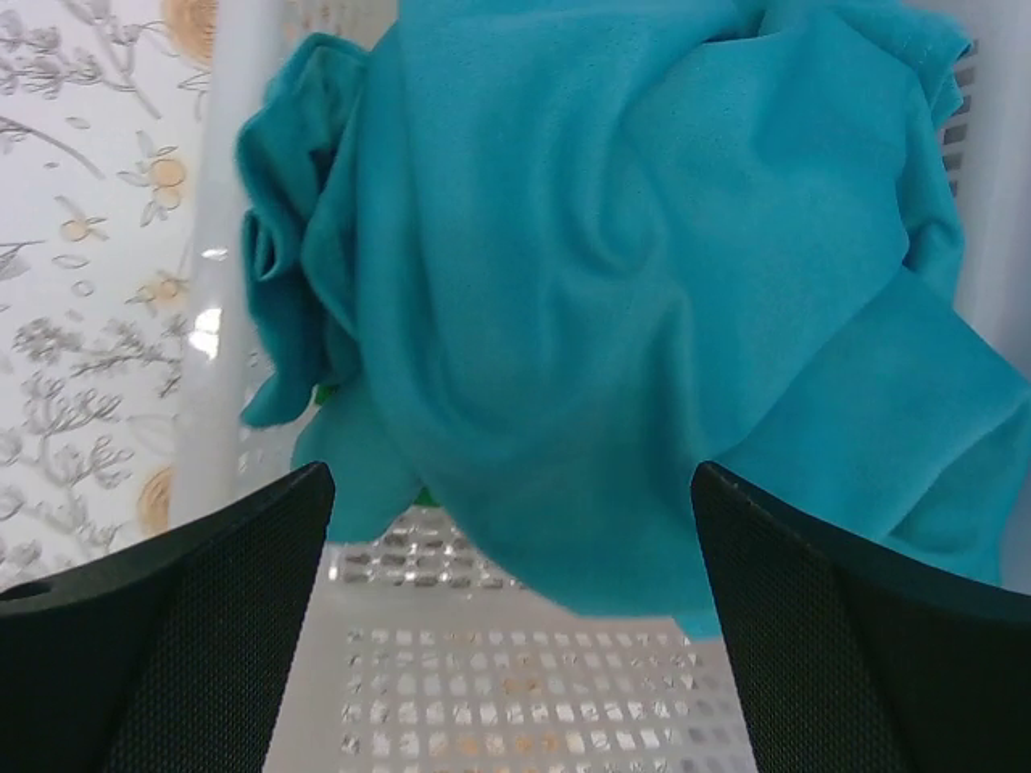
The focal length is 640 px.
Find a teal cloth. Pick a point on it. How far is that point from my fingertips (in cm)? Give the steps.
Where the fingertips would meet: at (510, 475), depth ≈ 14.9 cm
Teal cloth: at (588, 248), depth ≈ 16.3 cm
Forward = object depth - fingertip depth = 16.3 - 14.9 = 1.4 cm
Right of the fingertips ≈ 2.0 cm
Down from the fingertips ≈ -5.6 cm
Distance = sqrt(forward^2 + right^2 + down^2) = sqrt(1.4^2 + 2.0^2 + (-5.6)^2) = 6.1 cm
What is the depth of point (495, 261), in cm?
16.0
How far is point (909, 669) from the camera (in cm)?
6.7
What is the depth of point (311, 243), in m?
0.18
